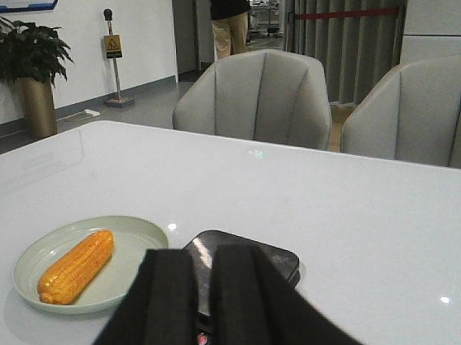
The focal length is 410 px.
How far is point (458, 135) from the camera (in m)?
1.020
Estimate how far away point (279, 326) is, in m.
0.077
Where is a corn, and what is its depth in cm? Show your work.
Location: (67, 277)
Edge pixels: (63, 255), (91, 279)
Span in the image = √((91 - 63)² + (279 - 255)²) = 37 px
Real span ≈ 4.4 cm
Depth = focal length × real span / span in the image = 410 × 4.4 / 37 = 48.8 cm
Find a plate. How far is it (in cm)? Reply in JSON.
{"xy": [136, 236], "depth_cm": 59.2}
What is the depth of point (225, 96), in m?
1.304
